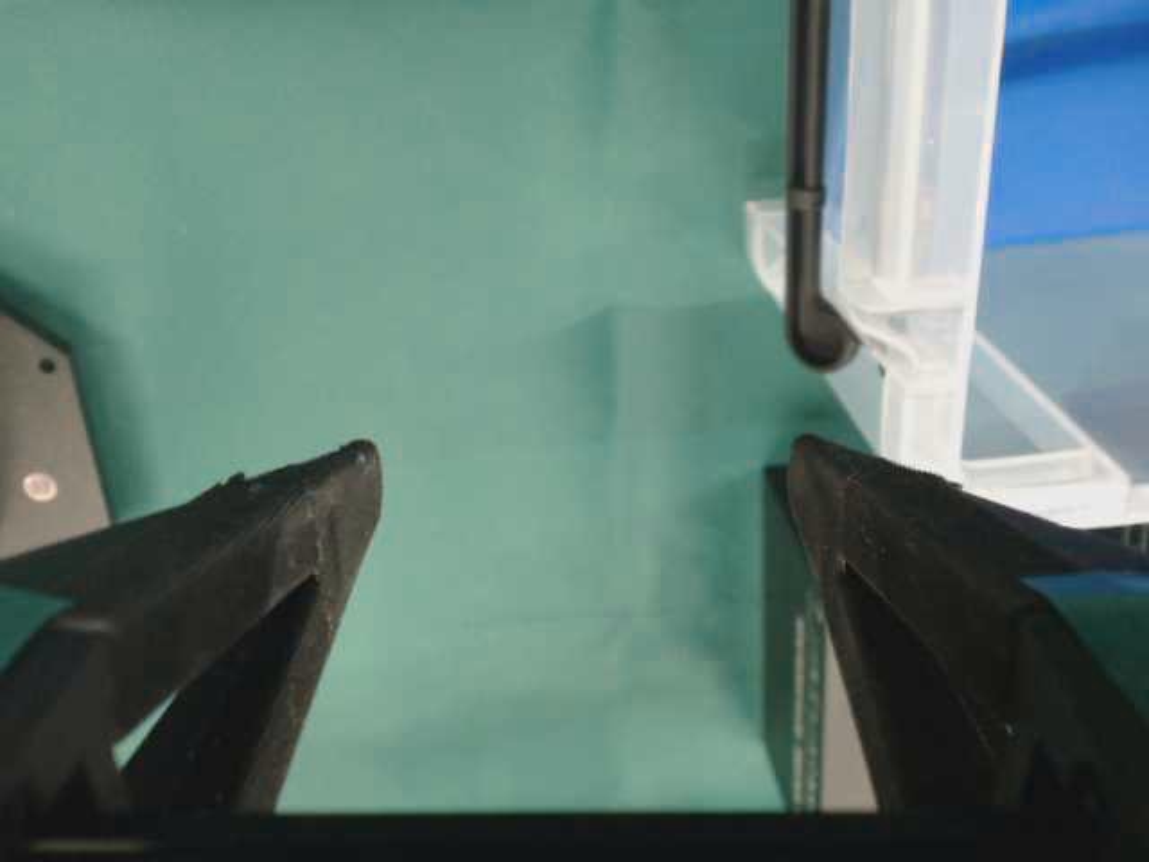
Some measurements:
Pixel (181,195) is 0 mm above the tabletop.
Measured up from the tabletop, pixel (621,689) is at 0 mm.
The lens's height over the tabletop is 376 mm.
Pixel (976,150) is 163 mm above the tabletop.
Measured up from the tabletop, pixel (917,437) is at 159 mm.
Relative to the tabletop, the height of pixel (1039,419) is 128 mm.
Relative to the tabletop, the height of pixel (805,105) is 96 mm.
